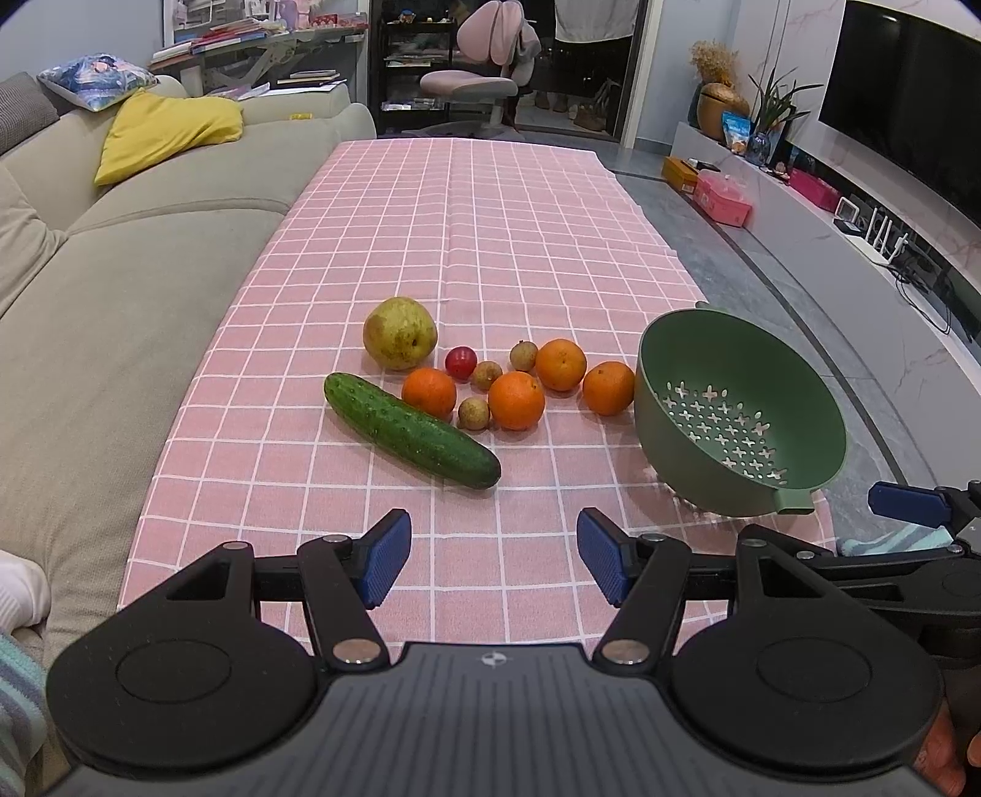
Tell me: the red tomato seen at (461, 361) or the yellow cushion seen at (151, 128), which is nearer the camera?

The red tomato is the nearer one.

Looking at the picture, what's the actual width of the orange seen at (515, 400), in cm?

Roughly 4.3 cm.

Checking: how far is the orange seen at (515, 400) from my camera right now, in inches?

The orange seen at (515, 400) sits about 13.5 in away.

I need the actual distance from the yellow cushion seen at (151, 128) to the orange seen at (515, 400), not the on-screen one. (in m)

1.285 m

